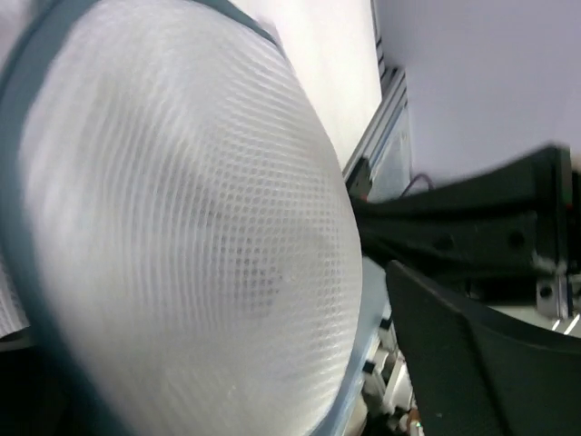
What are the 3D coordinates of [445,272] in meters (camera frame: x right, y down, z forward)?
(0.083, 0.029, 0.192)

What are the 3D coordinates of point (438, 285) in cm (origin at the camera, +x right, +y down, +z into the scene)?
(4.5, 2.0, 10.8)

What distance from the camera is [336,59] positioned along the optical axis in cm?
42.0

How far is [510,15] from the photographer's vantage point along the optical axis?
19.07 inches

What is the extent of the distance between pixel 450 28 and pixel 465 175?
31.7cm

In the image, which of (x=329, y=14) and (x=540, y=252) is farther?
(x=329, y=14)

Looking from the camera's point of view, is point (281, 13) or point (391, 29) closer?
point (281, 13)

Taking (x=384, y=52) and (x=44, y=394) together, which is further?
(x=384, y=52)

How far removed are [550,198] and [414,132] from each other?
614 millimetres

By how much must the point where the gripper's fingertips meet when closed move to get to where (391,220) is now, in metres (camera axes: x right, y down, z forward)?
(0.060, -0.018, 0.053)

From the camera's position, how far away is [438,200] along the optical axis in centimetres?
18.9

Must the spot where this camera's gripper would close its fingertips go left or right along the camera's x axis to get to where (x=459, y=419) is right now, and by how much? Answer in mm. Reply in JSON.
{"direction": "right", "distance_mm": 42}

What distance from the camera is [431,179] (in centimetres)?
80.7

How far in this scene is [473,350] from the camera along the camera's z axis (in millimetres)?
75

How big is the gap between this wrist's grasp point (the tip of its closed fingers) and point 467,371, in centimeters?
8.5

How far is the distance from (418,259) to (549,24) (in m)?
0.475

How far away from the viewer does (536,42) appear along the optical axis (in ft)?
1.628

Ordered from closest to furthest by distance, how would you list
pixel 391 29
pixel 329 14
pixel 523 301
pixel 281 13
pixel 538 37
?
pixel 523 301 < pixel 281 13 < pixel 329 14 < pixel 538 37 < pixel 391 29

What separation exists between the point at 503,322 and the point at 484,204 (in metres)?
0.107

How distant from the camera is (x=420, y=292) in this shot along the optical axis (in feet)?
0.342

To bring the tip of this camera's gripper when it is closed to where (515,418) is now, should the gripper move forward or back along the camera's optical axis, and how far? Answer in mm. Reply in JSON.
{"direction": "back", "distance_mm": 84}

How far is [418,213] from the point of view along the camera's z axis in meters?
0.194

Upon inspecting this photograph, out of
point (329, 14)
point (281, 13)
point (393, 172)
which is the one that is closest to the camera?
point (281, 13)

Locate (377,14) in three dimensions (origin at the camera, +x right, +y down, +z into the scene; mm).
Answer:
(137, -327, 564)

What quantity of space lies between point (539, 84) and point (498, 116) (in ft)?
0.270

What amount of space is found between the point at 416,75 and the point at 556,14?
0.695 ft

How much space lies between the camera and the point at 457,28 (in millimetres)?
531
